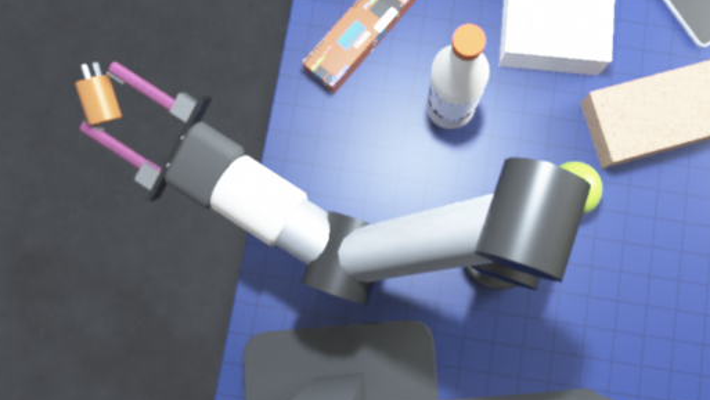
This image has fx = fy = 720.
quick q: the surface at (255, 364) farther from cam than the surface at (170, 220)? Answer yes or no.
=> No
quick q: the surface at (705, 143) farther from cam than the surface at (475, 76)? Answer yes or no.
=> Yes
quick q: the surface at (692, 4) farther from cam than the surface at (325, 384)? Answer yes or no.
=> Yes
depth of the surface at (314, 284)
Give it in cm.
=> 71.7 cm
